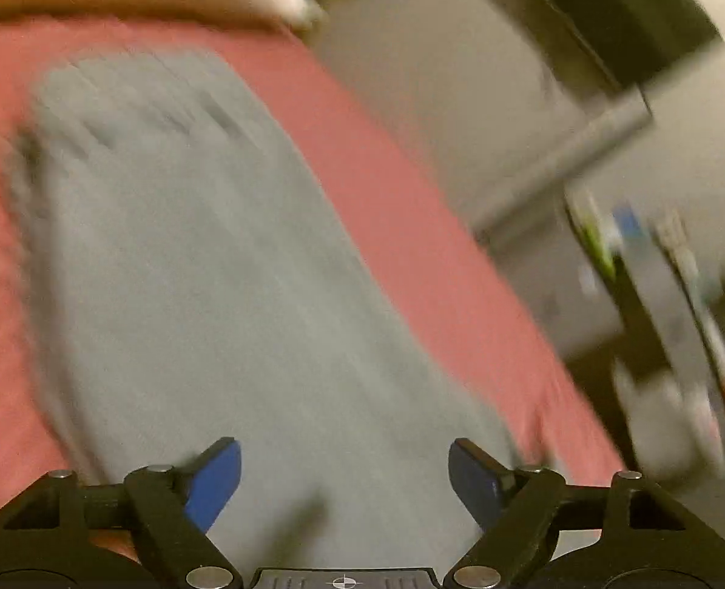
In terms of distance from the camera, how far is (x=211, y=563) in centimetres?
6.1

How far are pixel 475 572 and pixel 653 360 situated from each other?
1.719m

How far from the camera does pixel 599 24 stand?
128.3 cm

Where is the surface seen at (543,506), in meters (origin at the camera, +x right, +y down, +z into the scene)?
(0.038, 0.042, 0.081)

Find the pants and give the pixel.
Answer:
[218, 299]

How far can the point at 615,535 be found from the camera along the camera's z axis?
0.064 meters

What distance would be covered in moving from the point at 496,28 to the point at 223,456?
180.2 centimetres

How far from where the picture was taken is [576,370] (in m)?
1.559

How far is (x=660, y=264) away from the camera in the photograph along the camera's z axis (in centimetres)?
130.0

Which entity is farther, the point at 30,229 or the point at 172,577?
the point at 30,229

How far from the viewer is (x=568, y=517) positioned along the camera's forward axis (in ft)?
0.272

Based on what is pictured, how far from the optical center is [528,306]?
1486 millimetres

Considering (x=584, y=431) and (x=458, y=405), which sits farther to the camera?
(x=584, y=431)

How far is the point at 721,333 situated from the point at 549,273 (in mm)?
974

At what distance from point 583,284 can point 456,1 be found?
114.4 cm

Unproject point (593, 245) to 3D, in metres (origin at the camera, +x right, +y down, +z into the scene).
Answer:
(0.807, -0.184, 1.456)

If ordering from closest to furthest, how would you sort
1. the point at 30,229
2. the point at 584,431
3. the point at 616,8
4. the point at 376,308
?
the point at 30,229
the point at 376,308
the point at 584,431
the point at 616,8

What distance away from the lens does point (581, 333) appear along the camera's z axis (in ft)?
4.761
